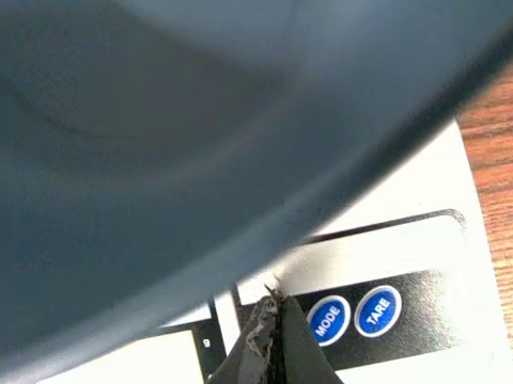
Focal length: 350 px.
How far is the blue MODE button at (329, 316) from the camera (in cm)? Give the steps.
Physical size ≈ 1.2 cm
Edges: (321, 300), (340, 337)
Size in pixels = √((340 − 321)² + (337 − 300)²) = 42 px
Distance from the camera = focal length × physical size / size in pixels = 350 × 1.2 / 42 = 10.0 cm
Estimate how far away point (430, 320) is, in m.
0.098
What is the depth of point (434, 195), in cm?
9.8
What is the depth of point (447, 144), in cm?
9.9
